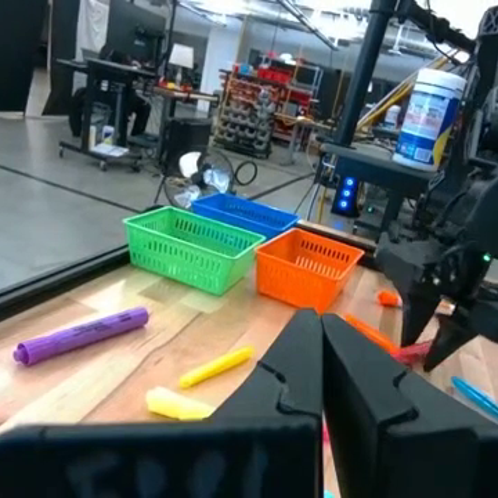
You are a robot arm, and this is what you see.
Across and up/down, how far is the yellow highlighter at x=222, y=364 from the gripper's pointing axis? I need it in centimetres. left 5.4 and down 12.7
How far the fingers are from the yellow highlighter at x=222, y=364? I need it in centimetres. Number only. 22.2
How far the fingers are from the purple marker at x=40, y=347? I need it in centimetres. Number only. 24.7
